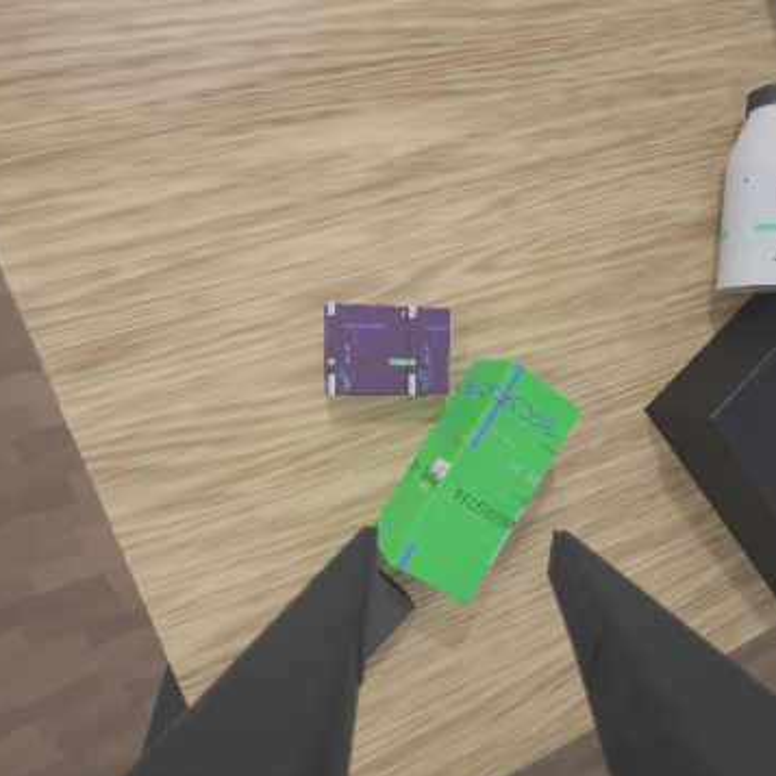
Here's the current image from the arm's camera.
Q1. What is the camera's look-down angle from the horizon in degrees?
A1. 76°.

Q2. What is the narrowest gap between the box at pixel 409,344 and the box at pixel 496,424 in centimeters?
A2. 0.9 cm.

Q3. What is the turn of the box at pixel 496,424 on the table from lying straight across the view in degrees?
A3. 57°.

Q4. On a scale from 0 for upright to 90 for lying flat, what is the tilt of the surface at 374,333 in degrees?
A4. 90°.

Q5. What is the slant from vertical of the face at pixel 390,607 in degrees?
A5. 89°.

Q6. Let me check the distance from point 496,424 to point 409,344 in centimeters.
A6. 7.4 cm.

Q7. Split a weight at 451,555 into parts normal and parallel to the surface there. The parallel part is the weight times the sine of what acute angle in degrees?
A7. 0°.

